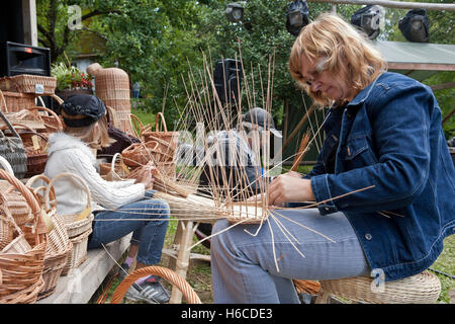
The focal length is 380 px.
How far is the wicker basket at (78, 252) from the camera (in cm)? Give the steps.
Opposite edges: (89, 228), (63, 275)
True size: about 22.0 cm
Size in the image = sqrt((89 - 63)^2 + (275 - 228)^2) = 54 px
Distance from the camera = focal length * true size / size in the image = 380 * 22.0 / 54 = 154.8 cm
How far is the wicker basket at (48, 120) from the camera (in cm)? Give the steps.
Opposite edges: (36, 106), (58, 131)
True size: about 28.5 cm
Size in the image = sqrt((58 - 36)^2 + (131 - 106)^2) = 33 px
Distance from the camera = focal length * true size / size in the image = 380 * 28.5 / 33 = 328.2 cm
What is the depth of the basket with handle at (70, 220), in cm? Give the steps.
Opposite edges: (65, 172), (82, 235)
True size: about 26.4 cm
Size in the image = sqrt((82 - 65)^2 + (235 - 172)^2) = 65 px
Distance from the camera = focal length * true size / size in the image = 380 * 26.4 / 65 = 154.3 cm
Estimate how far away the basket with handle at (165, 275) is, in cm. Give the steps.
Opposite edges: (110, 302), (202, 302)
True size: about 26.2 cm
Size in the image = 202 - 110 = 92 px
Distance from the camera = focal length * true size / size in the image = 380 * 26.2 / 92 = 108.2 cm
